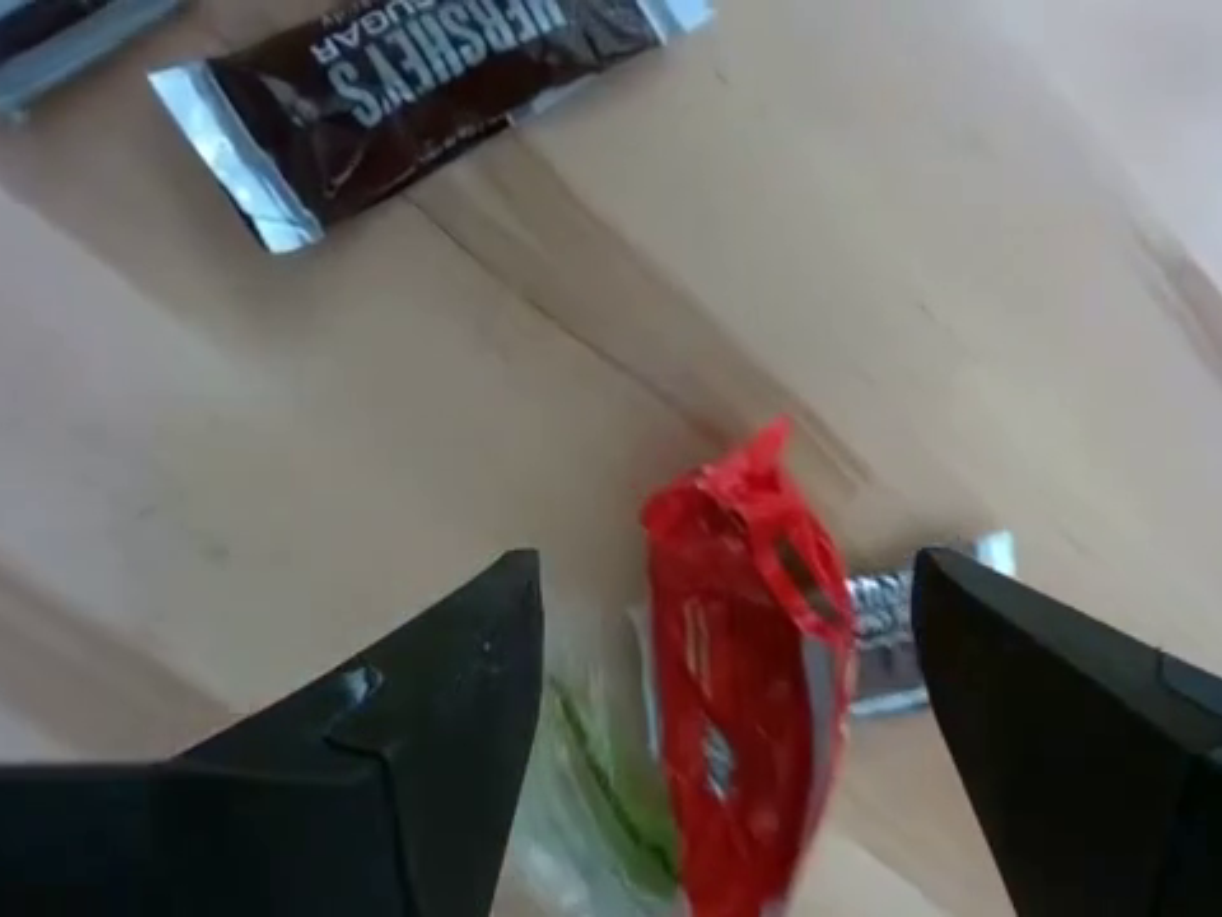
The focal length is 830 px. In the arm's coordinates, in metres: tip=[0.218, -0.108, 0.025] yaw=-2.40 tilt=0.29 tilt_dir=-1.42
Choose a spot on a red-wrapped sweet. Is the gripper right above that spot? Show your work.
Red-wrapped sweet: pixel (739, 689)
Where the gripper would land: (723, 561)
Error right in the image ≈ 0.004 m
Error up in the image ≈ -0.021 m
Image right, in the arm's axes = (cos(yaw), sin(yaw)) = (cos(-2.40), sin(-2.40)) = (-0.737, -0.675)
Image up, in the arm's axes = (-sin(yaw), cos(yaw)) = (0.675, -0.737)
Move = error right × image right + error up × image up = 0.004 × (-0.737, -0.675) + (-0.021) × (0.675, -0.737) = (-0.017, 0.013) m
Target = tip + move = (0.218, -0.108) + (-0.017, 0.013) = (0.201, -0.095) m
Length of the move = √((-0.017)² + 0.013²) = 0.021 m
Lined up (within 0.02 m)? 0.021 ≥ 0.02, so no
